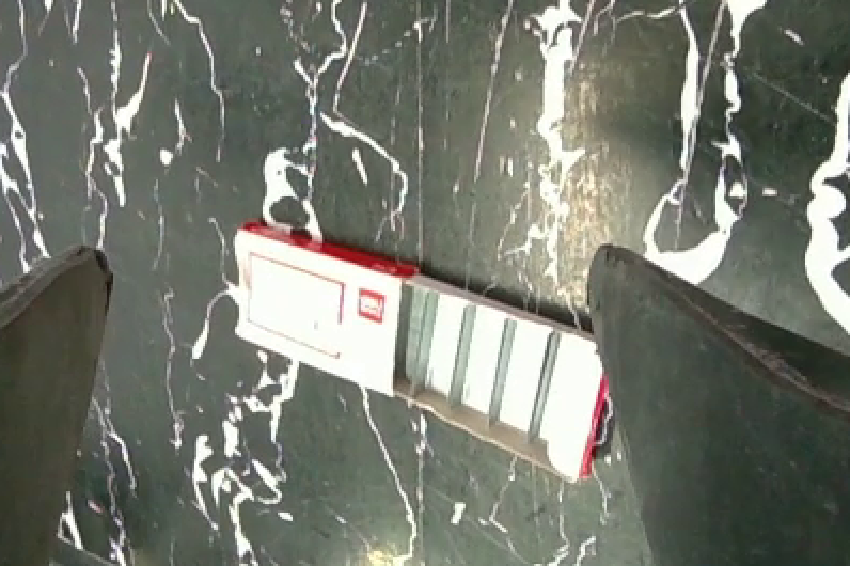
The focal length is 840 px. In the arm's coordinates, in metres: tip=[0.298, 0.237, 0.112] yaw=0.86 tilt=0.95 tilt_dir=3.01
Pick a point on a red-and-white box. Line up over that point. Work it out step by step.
Red-and-white box: at (415, 351)
Where the gripper would land: (574, 198)
Error right in the image ≈ -0.046 m
Error up in the image ≈ -0.050 m
Image right, in the arm's axes = (cos(yaw), sin(yaw)) = (cos(0.86), sin(0.86)) = (0.652, 0.758)
Image up, in the arm's axes = (-sin(yaw), cos(yaw)) = (-0.758, 0.652)
Move = error right · image right + error up · image up = -0.046 · (0.652, 0.758) + (-0.050) · (-0.758, 0.652) = (0.008, -0.067) m
Goal = tip + move = (0.298, 0.237) + (0.008, -0.067) = (0.306, 0.170) m
Distance to move = √(0.008² + (-0.067)²) = 0.067 m
Already lined up (within 0.02 m)? 0.067 ≥ 0.02, so no
